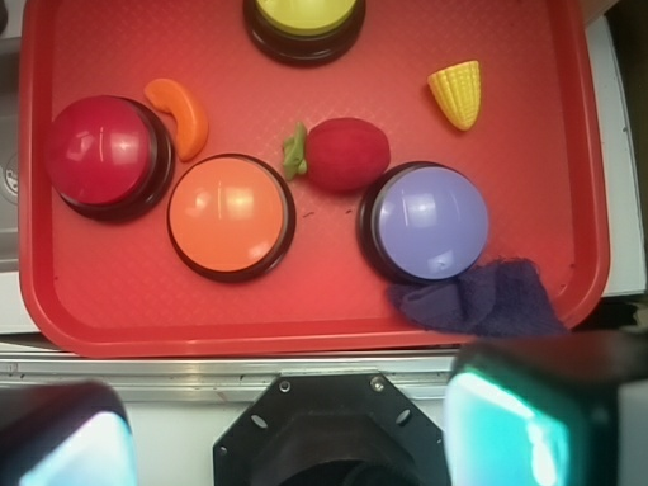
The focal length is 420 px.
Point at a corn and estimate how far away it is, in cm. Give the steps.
Position in the image: (458, 91)
Edges: (450, 66), (475, 123)
Span in pixels = √((475 - 450)² + (123 - 66)²) = 62 px
Real span ≈ 4.2 cm
Distance = focal length · real span / span in pixels = 420 · 4.2 / 62 = 28.5 cm
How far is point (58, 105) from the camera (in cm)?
29.5
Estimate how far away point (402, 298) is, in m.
0.27
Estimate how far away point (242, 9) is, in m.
0.29
